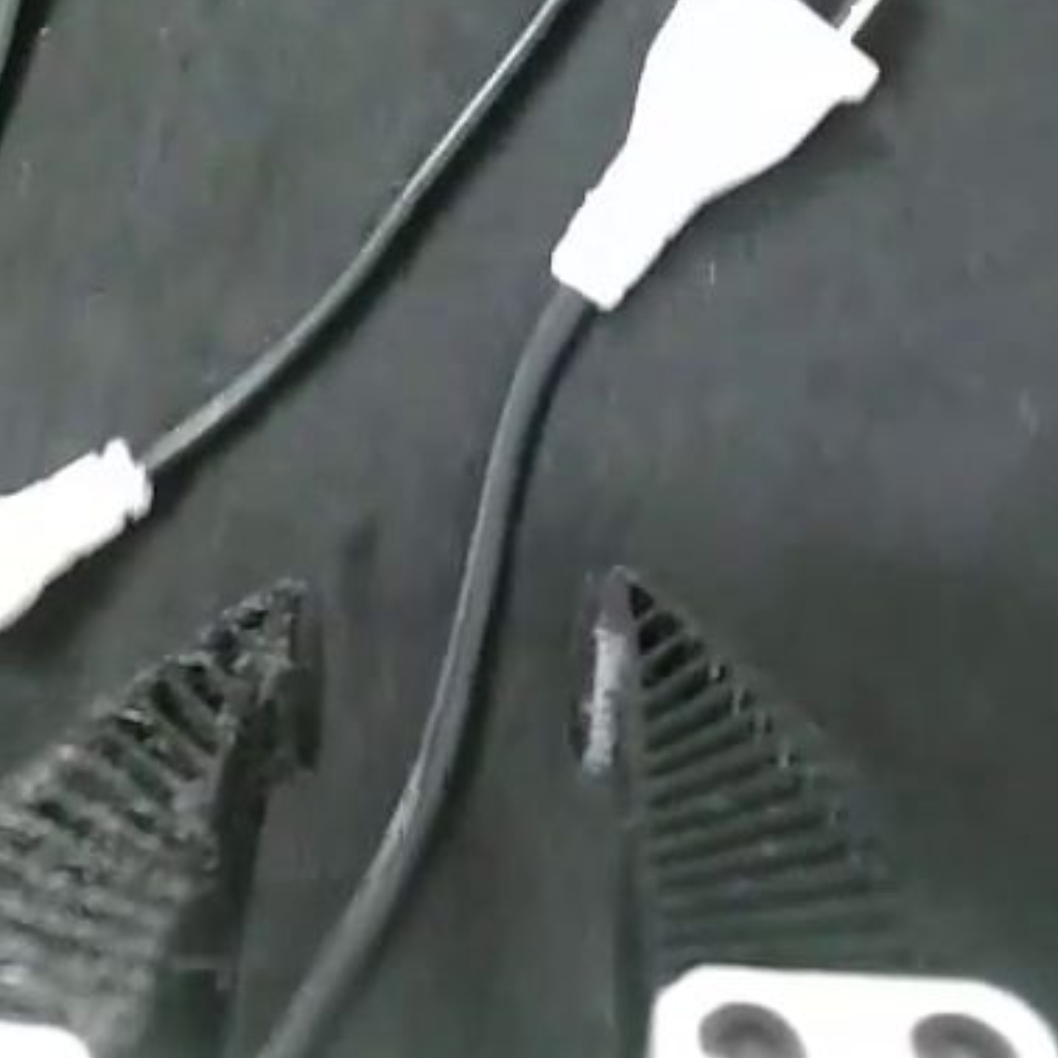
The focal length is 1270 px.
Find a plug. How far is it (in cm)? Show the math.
Location: (743, 71)
Edge pixels: (669, 18), (786, 157)
Size in pixels = √((786 - 669)² + (157 - 18)²) = 182 px
Real size ≈ 2.1 cm
Depth = focal length × real size / size in pixels = 1270 × 2.1 / 182 = 14.7 cm
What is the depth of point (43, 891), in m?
0.090
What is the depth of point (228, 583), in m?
0.159
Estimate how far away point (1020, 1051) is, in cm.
7.5
